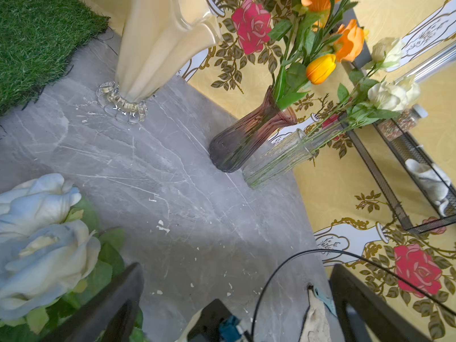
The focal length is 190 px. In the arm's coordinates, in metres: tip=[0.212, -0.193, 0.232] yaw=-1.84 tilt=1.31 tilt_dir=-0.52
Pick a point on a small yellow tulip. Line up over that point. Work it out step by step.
Small yellow tulip: at (322, 67)
Spot straight below the gripper: (96, 319)
Error right in the picture ≈ 0.112 m
Error up in the picture ≈ 0.278 m
Picture right, in the arm's axes = (cos(yaw), sin(yaw)) = (cos(-1.84), sin(-1.84)) = (-0.266, -0.964)
Picture up, in the arm's axes = (-sin(yaw), cos(yaw)) = (0.964, -0.266)
Move = error right × picture right + error up × picture up = 0.112 × (-0.266, -0.964) + 0.278 × (0.964, -0.266) = (0.238, -0.182) m
Target = tip + move = (0.212, -0.193) + (0.238, -0.182) = (0.450, -0.375) m
Distance to move = √(0.238² + (-0.182)²) = 0.300 m
Lined up already (within 0.02 m)? 0.300 ≥ 0.02, so no
